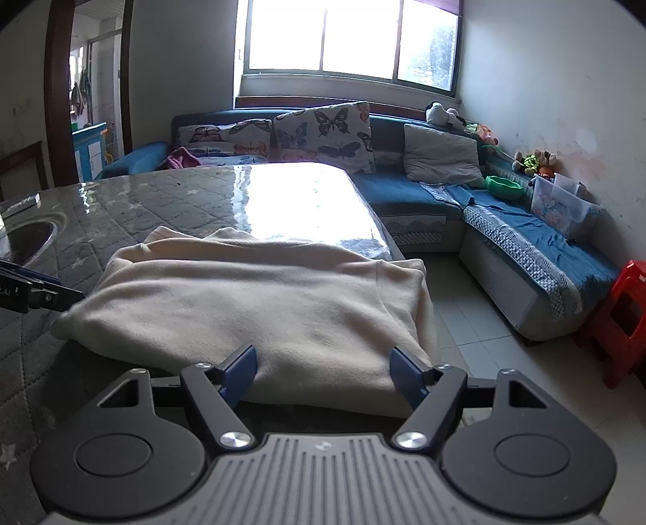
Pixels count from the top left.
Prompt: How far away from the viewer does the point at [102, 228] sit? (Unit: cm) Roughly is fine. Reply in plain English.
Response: The point at [102, 228] appears at a camera distance of 33 centimetres.

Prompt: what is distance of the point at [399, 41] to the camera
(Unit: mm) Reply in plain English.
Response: The z-distance from the camera to the point at [399, 41] is 2095 millimetres.

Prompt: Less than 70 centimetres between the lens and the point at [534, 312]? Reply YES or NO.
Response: NO

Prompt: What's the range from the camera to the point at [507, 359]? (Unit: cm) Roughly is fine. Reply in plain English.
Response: The point at [507, 359] has a depth from the camera of 105 centimetres.

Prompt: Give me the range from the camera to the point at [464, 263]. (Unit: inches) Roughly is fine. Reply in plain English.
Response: In camera coordinates, the point at [464, 263] has a depth of 61 inches.

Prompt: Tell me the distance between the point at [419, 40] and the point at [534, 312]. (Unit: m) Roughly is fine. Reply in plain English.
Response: The Euclidean distance from the point at [419, 40] to the point at [534, 312] measures 2.67 metres.

